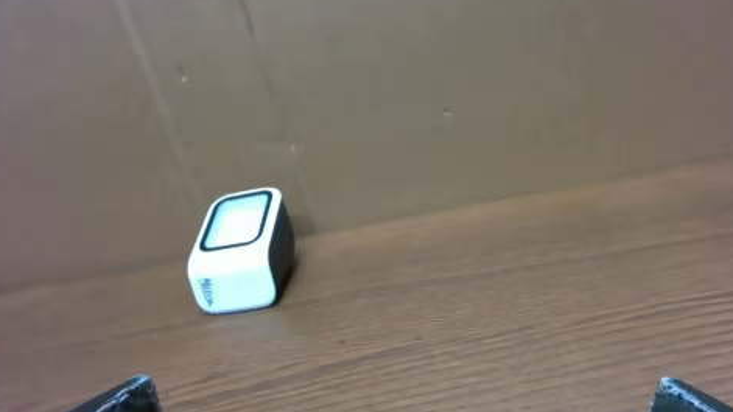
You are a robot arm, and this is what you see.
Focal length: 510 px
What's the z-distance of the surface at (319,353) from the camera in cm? Approximately 43.2 cm.
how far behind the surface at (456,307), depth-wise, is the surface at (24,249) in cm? 30.2 cm farther.
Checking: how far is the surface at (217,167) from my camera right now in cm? Roughly 65.9 cm.
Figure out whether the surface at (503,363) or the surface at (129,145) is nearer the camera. Closer: the surface at (503,363)
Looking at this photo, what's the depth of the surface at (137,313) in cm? Its depth is about 59.0 cm.
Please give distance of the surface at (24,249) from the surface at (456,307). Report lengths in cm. About 64.1 cm, straight-line.
